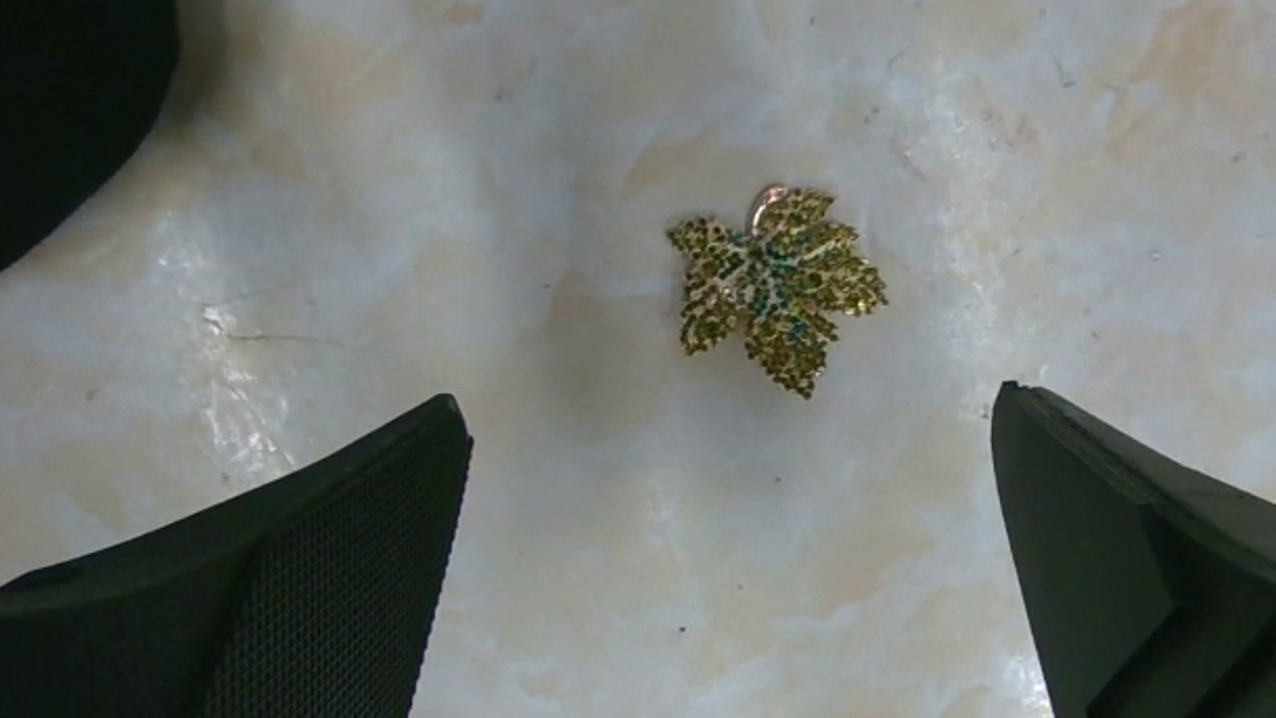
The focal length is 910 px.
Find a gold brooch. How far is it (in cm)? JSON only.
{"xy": [779, 271], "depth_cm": 18.9}
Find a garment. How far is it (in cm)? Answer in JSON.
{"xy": [7, 17], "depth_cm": 12.2}
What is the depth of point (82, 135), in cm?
13.9
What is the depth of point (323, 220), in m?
0.173
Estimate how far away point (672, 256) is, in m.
0.185
